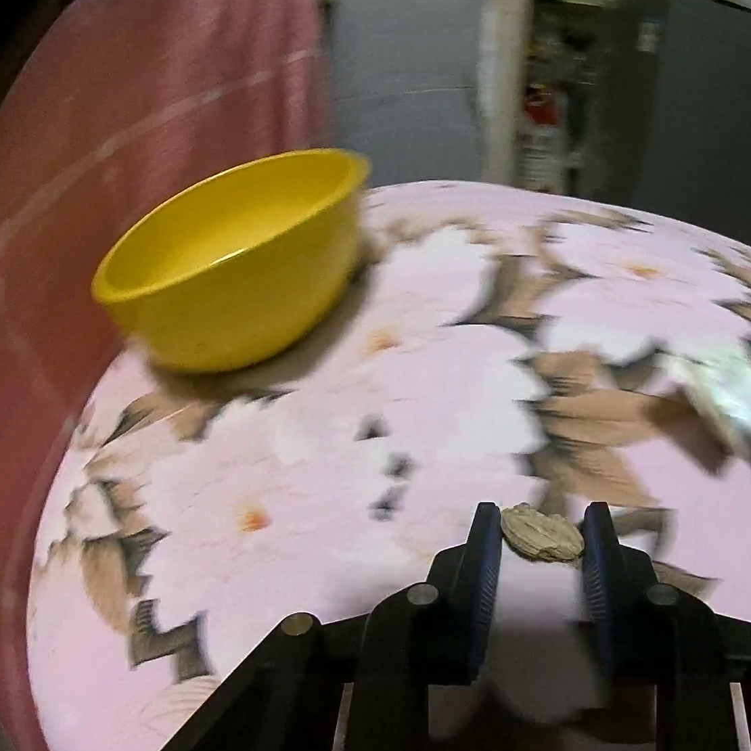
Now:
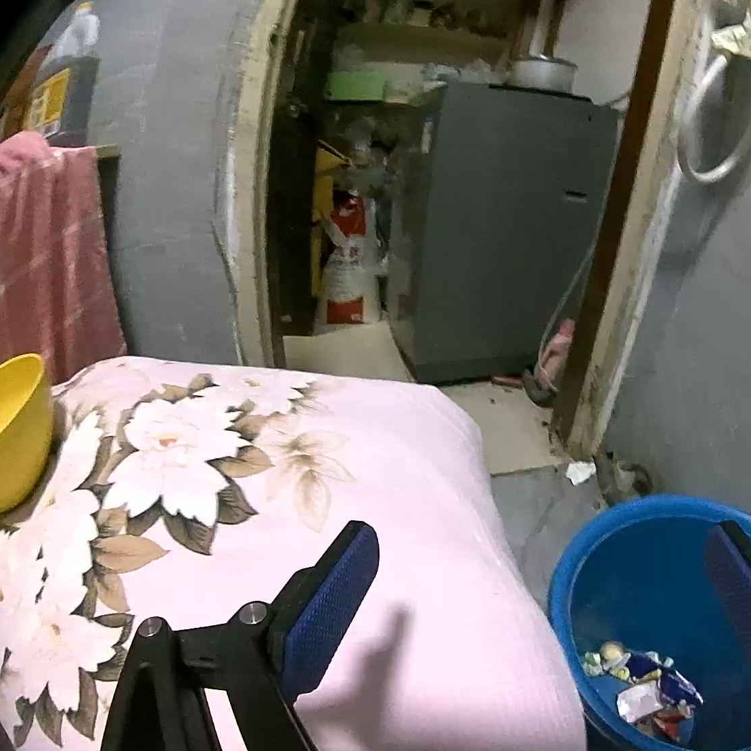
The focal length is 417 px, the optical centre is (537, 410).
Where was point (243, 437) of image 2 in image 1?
[742, 284]
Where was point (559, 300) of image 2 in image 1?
out of view
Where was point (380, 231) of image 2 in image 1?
[572, 125]
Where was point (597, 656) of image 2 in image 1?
out of view
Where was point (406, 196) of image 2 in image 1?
[607, 94]
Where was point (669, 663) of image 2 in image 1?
out of view
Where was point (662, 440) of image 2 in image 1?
out of view
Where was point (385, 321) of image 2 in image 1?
hidden
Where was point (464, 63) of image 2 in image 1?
out of view
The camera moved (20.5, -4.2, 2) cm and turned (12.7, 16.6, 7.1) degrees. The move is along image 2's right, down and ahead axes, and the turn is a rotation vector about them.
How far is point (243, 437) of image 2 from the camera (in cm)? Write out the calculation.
Match in image 1: (742, 284)
Lens distortion: too large to triangulate
Estimated depth ≈ 19.2 cm
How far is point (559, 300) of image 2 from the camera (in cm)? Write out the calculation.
Match in image 1: out of view, so can't triangulate
Estimated depth ≈ 116.8 cm
